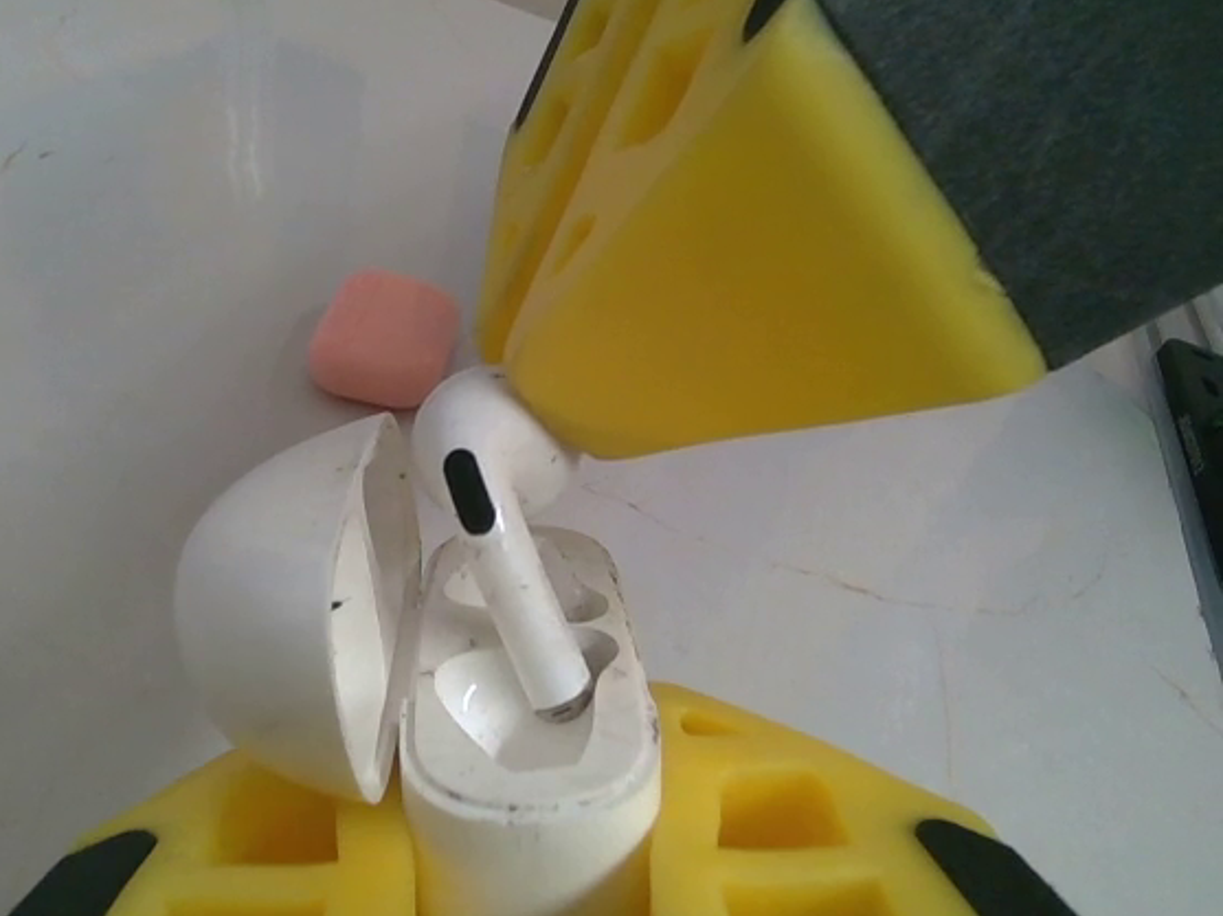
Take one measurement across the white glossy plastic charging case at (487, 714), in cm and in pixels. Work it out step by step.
Real size ≈ 4.2 cm
Endpoints: (248, 474), (642, 869)
Size in pixels = sqrt((642 - 248)^2 + (869 - 474)^2) = 558 px
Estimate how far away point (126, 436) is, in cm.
25.4
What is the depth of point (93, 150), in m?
0.369
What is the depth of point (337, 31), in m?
0.535
